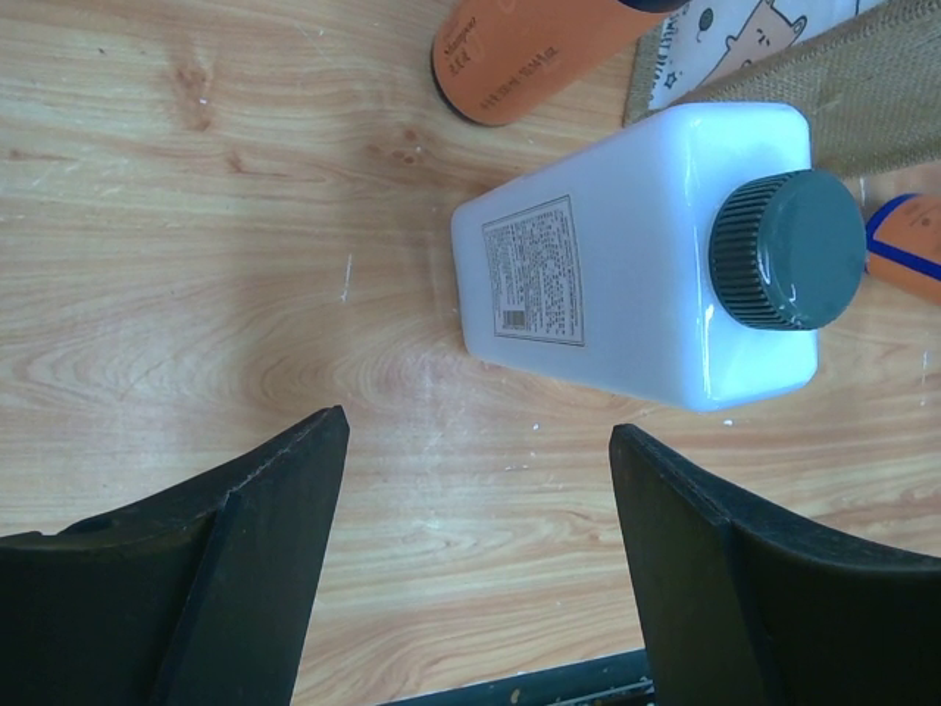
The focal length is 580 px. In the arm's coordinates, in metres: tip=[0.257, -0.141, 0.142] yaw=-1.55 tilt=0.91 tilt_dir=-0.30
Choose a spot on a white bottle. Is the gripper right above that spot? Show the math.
White bottle: pixel (632, 280)
Going straight down, the gripper lands at: (377, 387)
Offset right in the image ≈ 0.039 m
Offset up in the image ≈ 0.040 m
Image right, in the arm's axes = (cos(yaw), sin(yaw)) = (cos(-1.55), sin(-1.55)) = (0.021, -1.000)
Image up, in the arm's axes = (-sin(yaw), cos(yaw)) = (1.000, 0.021)
Move = offset right * image right + offset up * image up = 0.039 * (0.021, -1.000) + 0.040 * (1.000, 0.021) = (0.041, -0.038) m
Goal = tip + move = (0.257, -0.141) + (0.041, -0.038) = (0.298, -0.179) m
Distance to move = sqrt(0.041^2 + (-0.038)^2) = 0.056 m
Lined up (within 0.02 m)? 0.056 >= 0.02, so no
